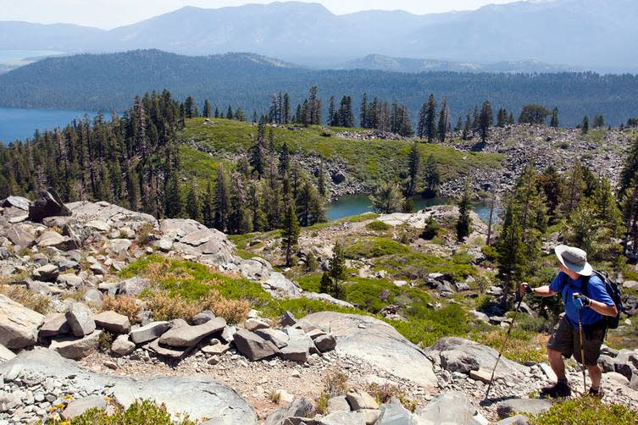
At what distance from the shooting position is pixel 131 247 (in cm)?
2591

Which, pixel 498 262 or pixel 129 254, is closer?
pixel 129 254

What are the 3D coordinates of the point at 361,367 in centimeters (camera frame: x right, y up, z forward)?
(110, -434, 1275)

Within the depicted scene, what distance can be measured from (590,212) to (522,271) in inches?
572

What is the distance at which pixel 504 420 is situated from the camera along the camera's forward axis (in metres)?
9.62

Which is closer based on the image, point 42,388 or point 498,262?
point 42,388

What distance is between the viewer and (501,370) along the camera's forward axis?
13.7 meters

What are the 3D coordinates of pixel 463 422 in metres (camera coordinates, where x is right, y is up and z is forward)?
(2.97, -4.46, 9.99)

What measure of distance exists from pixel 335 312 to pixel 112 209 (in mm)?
24355

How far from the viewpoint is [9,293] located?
14.3m

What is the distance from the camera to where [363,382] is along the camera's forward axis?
12.0m

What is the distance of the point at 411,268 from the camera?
53.7 metres

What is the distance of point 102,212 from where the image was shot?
1354 inches

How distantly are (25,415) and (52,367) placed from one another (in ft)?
5.96

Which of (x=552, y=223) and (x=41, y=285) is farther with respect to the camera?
(x=552, y=223)

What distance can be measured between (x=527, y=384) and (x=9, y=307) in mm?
14788

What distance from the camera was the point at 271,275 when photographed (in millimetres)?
29969

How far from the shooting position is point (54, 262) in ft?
66.2

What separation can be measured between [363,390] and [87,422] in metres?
6.65

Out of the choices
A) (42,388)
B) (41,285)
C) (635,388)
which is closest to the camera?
(42,388)

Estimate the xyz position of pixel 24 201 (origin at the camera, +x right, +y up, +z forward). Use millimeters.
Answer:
(-22512, 759, 31482)

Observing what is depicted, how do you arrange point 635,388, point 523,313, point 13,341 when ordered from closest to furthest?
point 13,341 → point 635,388 → point 523,313

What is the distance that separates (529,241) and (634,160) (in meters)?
49.0
